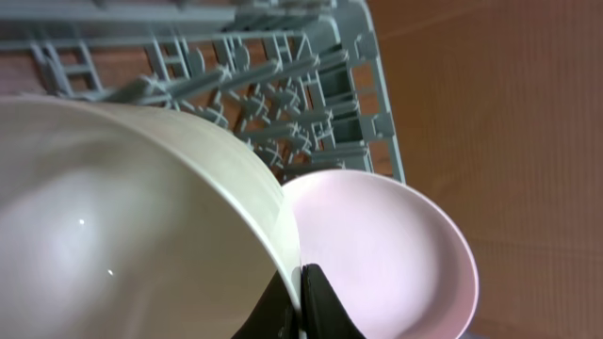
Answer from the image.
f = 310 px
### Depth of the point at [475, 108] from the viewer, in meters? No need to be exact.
It's about 0.46m away.

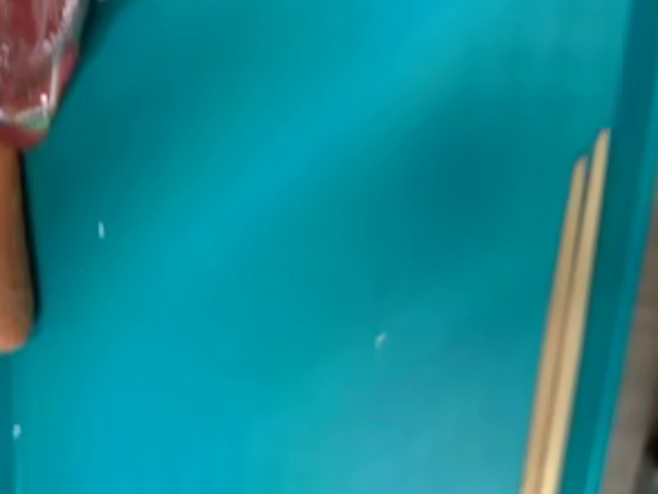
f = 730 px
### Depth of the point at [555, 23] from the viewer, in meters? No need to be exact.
It's about 0.27m away.

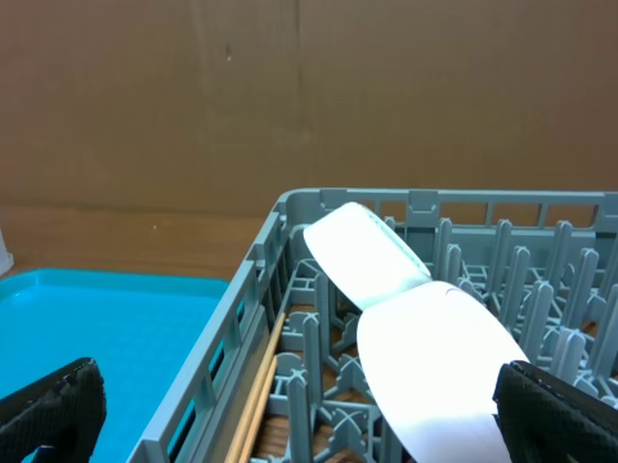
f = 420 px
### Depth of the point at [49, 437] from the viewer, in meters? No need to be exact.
It's about 0.08m away.

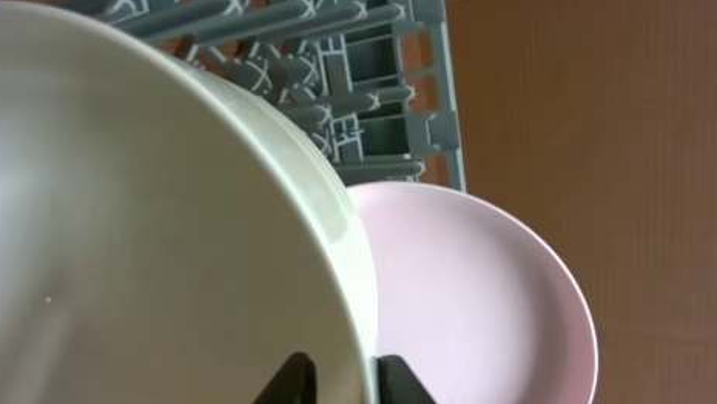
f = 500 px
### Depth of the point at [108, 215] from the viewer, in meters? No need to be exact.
It's about 0.13m away.

